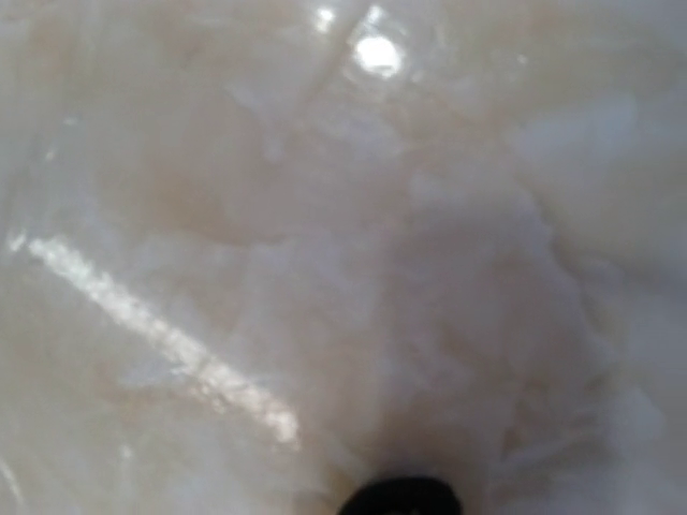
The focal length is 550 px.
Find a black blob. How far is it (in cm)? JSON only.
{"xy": [399, 499], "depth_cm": 10.1}
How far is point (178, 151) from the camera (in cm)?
10.5
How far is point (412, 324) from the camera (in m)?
0.10
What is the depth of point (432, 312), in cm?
10.1
